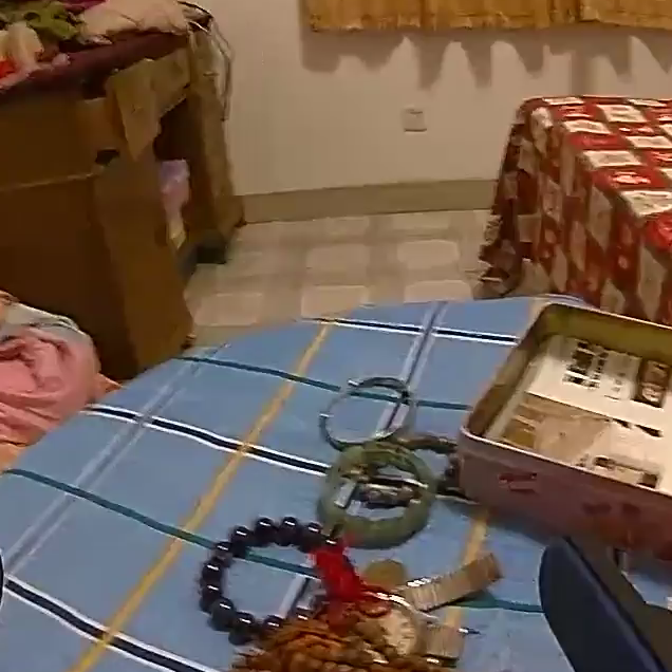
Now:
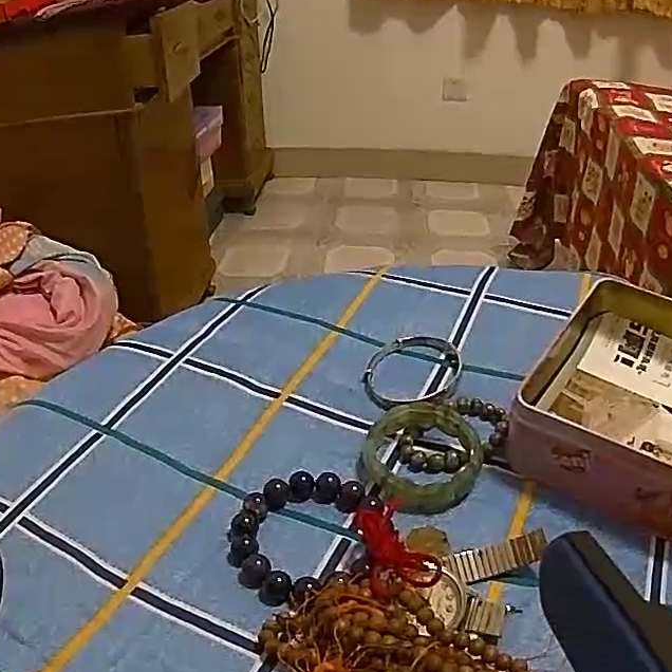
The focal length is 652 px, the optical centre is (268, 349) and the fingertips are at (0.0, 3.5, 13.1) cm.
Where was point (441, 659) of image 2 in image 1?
out of view
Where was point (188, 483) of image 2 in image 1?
[158, 537]
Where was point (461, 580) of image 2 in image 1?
[417, 608]
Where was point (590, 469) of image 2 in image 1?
[539, 490]
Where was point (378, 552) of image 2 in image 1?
[335, 588]
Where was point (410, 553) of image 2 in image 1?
[365, 586]
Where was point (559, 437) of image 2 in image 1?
[506, 464]
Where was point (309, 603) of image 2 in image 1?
[273, 641]
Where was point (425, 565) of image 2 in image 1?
[379, 597]
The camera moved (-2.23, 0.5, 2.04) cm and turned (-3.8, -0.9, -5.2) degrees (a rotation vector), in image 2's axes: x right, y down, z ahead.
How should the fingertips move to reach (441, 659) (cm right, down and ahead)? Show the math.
Same point in image 1: out of view, so can't triangulate
Estimated depth ≈ 22.0 cm
Right of the camera ≈ 6.5 cm
Down from the camera ≈ 11.7 cm
Offset = (right, down, depth) - fingertips = (6.5, 11.7, 22.0) - (0.0, 3.5, 13.1) = (6.5, 8.2, 8.9) cm
Between the fingers? no
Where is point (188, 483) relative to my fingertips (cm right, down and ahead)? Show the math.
Same point in image 1: (158, 537)
Lens distortion: too large to triangulate
Estimated depth ≈ 34.2 cm
Right of the camera ≈ -4.3 cm
Down from the camera ≈ 7.2 cm
Offset = (right, down, depth) - fingertips = (-4.3, 7.2, 34.2) - (0.0, 3.5, 13.1) = (-4.3, 3.7, 21.1) cm
Between the fingers? no
